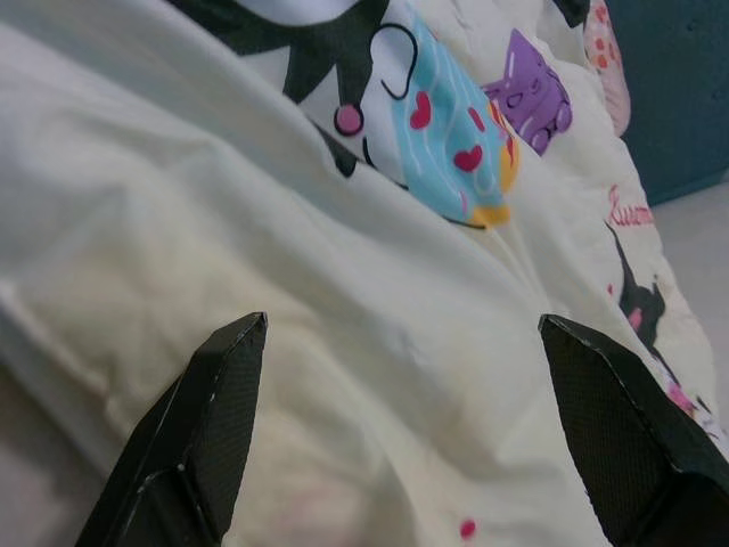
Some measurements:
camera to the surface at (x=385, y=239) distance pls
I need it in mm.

About 151 mm from the camera.

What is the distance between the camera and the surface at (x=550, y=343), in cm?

It's 11.1 cm away.

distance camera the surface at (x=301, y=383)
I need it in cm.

It's about 12.8 cm away.

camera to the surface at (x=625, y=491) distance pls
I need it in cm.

About 7.7 cm.

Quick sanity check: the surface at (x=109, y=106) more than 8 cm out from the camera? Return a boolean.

true

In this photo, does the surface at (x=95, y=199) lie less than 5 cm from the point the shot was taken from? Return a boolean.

false

